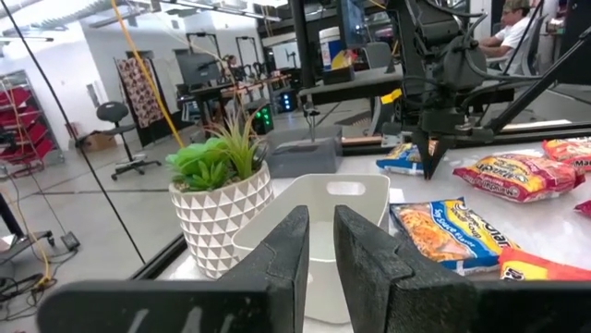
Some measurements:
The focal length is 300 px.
Depth reading at pixel (259, 215)? A rough figure will do. Spell it out.
Thirty-six centimetres

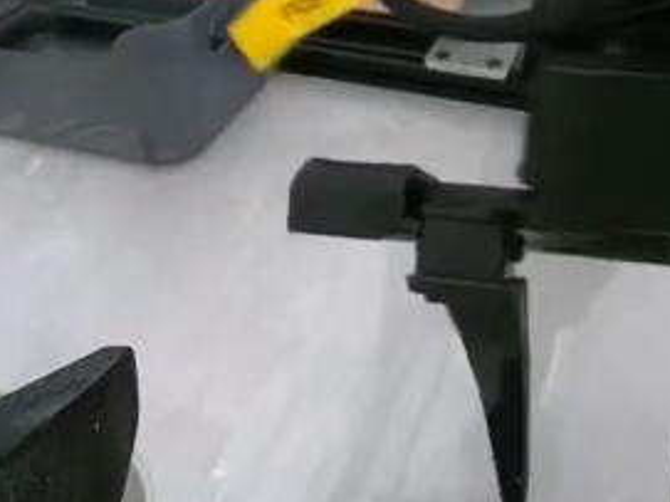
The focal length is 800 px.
Depth reading at pixel (189, 1)? A rough figure will do. Spell it out.
Fifty-five centimetres

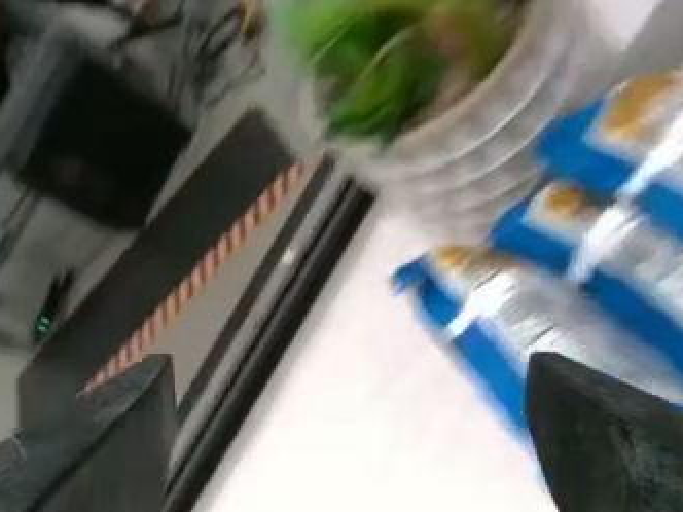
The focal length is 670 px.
Depth reading at pixel (11, 23)? A rough figure will do. Spell it out.
Two hundred twenty-four centimetres

